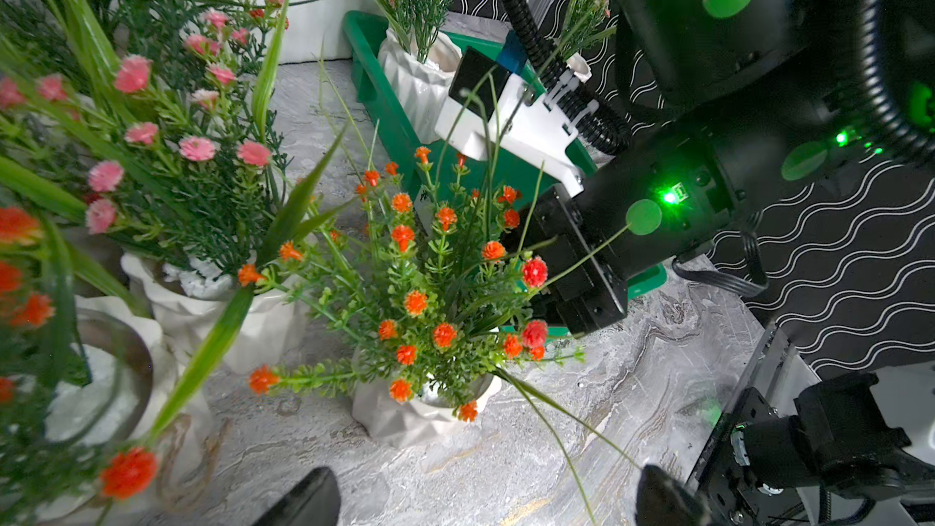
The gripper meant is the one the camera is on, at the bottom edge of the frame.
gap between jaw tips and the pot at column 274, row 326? 6.5 inches.
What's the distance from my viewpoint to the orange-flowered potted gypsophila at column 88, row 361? 5.7 inches.
